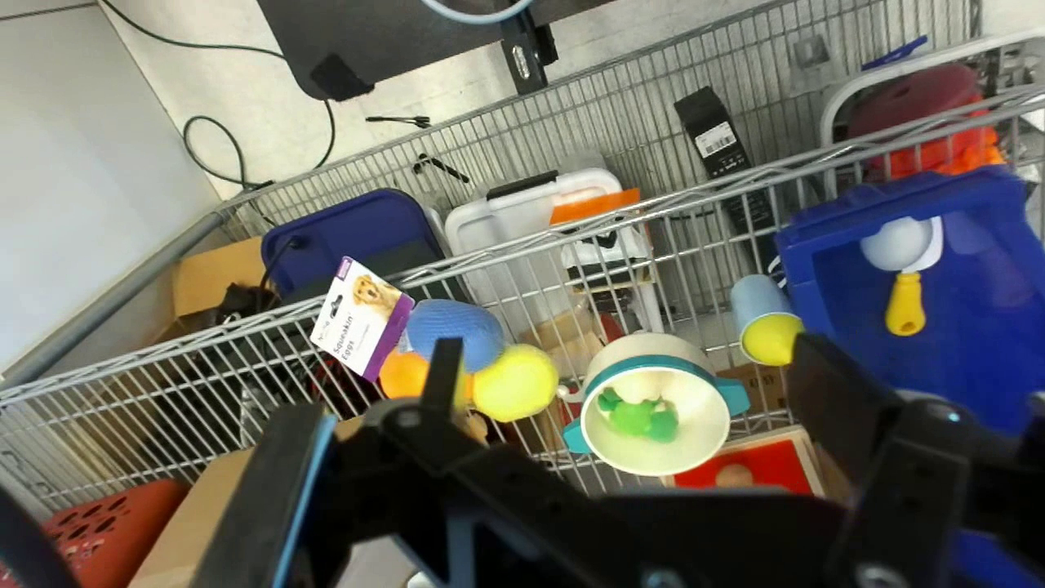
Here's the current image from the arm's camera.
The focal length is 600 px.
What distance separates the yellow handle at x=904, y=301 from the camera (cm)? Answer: 45.8
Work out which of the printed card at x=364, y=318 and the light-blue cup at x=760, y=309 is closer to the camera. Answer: light-blue cup
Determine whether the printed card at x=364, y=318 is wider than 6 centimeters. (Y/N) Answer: Y.
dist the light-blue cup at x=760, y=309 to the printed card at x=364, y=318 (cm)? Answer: 33.1
